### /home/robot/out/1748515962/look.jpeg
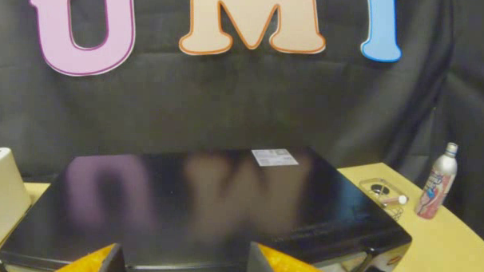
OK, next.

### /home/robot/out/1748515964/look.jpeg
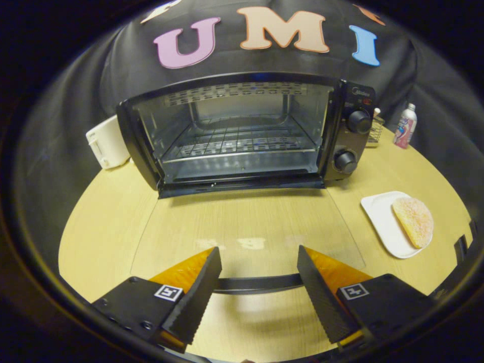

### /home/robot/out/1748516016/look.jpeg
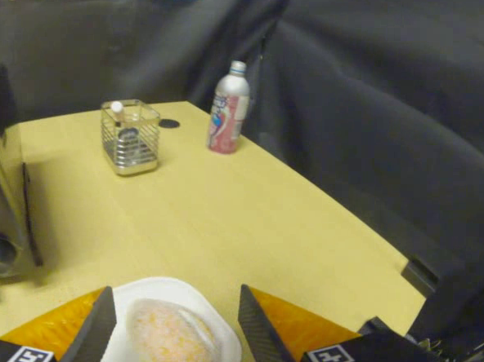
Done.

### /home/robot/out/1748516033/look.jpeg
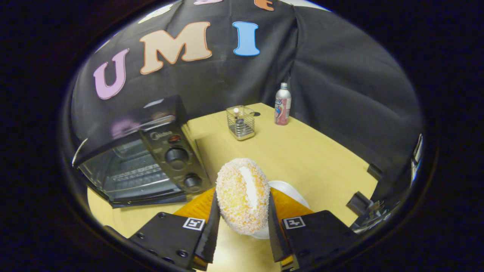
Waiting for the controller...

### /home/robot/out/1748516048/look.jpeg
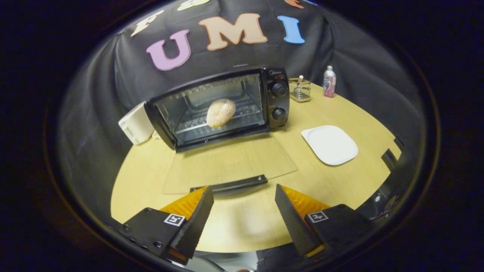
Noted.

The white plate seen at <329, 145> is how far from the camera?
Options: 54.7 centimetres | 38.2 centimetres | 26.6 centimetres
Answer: 26.6 centimetres
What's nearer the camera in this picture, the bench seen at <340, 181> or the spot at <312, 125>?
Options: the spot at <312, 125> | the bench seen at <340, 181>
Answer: the bench seen at <340, 181>
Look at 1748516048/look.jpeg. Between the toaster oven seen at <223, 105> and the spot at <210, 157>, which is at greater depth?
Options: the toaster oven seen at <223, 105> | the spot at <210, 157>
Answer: the spot at <210, 157>
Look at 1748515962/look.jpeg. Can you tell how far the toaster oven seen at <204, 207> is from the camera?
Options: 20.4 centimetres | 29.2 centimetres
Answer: 20.4 centimetres
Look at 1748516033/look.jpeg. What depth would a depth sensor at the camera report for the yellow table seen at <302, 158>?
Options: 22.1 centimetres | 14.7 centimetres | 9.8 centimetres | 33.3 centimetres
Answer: 33.3 centimetres
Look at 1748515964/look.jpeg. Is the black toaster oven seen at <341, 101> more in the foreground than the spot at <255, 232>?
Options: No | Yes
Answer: Yes
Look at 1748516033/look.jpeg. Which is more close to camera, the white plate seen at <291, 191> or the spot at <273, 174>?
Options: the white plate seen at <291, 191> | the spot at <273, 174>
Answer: the white plate seen at <291, 191>
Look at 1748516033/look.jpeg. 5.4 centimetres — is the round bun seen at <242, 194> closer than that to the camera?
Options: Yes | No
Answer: No
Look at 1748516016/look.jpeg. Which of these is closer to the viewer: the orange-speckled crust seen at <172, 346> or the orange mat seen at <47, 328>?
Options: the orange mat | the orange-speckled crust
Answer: the orange mat
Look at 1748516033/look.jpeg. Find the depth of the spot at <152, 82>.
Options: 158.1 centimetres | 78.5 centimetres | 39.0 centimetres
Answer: 39.0 centimetres
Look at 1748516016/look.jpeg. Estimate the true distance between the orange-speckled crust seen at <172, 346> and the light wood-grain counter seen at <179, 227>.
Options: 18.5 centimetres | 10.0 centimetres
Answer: 18.5 centimetres
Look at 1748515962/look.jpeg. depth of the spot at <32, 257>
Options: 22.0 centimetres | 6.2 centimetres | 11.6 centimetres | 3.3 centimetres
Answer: 11.6 centimetres
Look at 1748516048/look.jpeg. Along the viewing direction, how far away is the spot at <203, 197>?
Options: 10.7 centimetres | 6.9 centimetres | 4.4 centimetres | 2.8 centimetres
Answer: 10.7 centimetres
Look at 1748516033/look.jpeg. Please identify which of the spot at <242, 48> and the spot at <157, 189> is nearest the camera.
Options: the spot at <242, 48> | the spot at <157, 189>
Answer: the spot at <157, 189>
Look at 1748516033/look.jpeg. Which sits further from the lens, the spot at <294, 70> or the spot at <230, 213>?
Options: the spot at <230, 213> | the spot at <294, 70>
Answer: the spot at <294, 70>
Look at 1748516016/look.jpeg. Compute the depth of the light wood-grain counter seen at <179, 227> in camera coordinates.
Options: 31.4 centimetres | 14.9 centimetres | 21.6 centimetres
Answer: 31.4 centimetres
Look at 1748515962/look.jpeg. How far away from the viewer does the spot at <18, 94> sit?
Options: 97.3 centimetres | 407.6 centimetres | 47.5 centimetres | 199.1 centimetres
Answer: 47.5 centimetres
